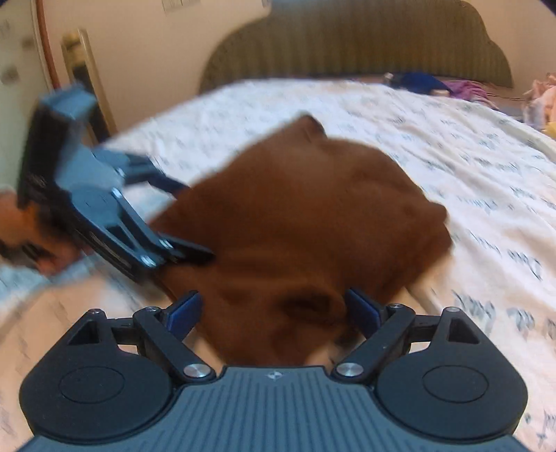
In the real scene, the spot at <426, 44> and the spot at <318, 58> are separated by 65.5 centimeters, point to point.
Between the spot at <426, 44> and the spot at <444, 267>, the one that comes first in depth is the spot at <444, 267>.
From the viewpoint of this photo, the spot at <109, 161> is 20.0 centimeters away.
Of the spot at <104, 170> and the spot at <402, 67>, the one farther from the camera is the spot at <402, 67>.
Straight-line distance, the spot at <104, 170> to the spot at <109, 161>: 2.4 centimeters.
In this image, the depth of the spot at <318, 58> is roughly 99.8 centimeters.
